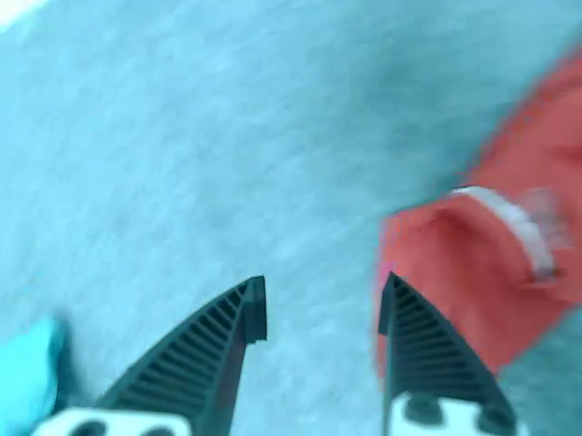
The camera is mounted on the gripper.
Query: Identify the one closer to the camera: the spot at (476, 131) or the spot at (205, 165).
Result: The spot at (476, 131), I think.
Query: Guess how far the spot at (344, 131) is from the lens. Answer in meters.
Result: Looks like 0.268 m.
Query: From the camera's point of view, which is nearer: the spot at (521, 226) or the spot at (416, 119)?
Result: Closer: the spot at (521, 226)
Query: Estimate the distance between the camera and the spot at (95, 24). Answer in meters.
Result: Roughly 0.310 m from the viewpoint.
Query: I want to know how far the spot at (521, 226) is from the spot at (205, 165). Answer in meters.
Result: Around 0.200 m, point to point.
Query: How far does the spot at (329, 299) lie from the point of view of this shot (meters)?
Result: 0.268 m from the camera.
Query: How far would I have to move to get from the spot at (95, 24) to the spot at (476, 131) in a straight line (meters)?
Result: ~0.282 m
